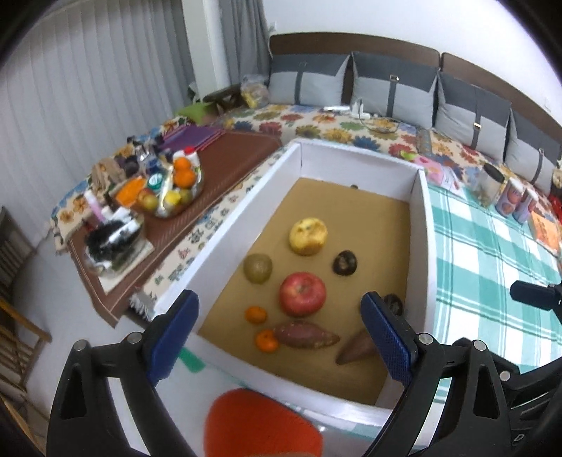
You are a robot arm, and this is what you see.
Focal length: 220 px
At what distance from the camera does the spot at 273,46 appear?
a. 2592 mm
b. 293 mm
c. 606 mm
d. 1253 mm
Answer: d
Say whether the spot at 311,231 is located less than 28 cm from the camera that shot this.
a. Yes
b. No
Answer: b
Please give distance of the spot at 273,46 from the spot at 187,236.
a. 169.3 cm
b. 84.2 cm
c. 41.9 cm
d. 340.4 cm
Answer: a
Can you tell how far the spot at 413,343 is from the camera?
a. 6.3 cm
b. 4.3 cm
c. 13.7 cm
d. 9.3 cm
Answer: a
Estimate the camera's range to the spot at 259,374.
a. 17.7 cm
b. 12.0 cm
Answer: a
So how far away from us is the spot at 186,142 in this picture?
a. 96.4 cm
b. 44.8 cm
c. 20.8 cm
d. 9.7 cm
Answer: a
